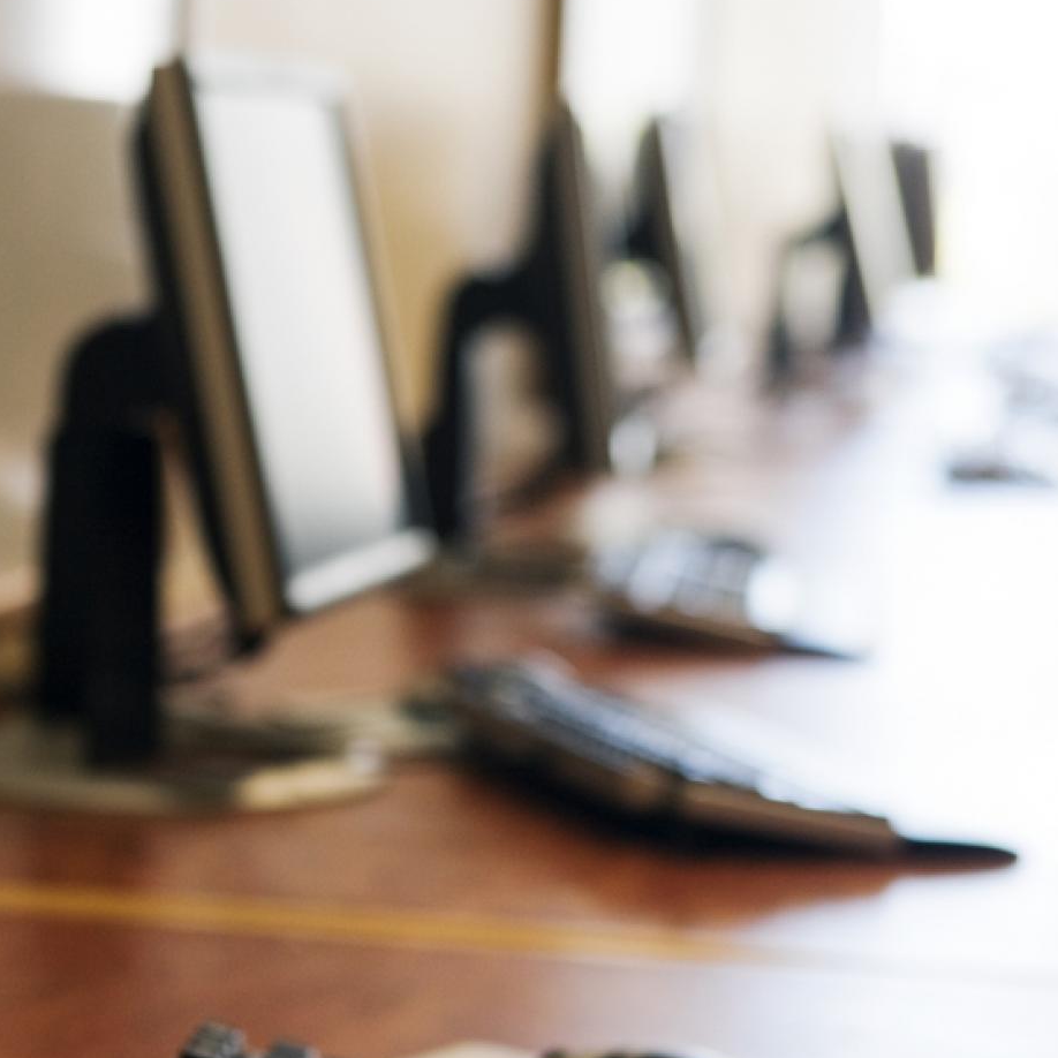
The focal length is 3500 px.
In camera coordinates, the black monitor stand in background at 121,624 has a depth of 170 cm.
